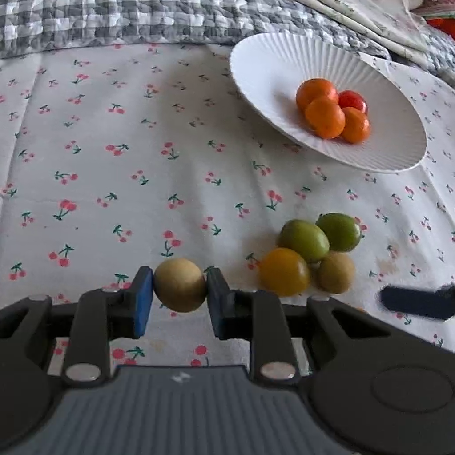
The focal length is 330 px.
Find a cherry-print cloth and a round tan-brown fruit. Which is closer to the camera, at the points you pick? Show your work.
Cherry-print cloth: pixel (77, 183), depth ≈ 23.7 cm
Round tan-brown fruit: pixel (179, 284), depth ≈ 13.5 cm
Comparison: 13.5 < 23.7
Closer: round tan-brown fruit
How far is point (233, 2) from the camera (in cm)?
36.3
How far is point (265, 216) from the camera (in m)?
0.234
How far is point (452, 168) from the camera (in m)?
0.298
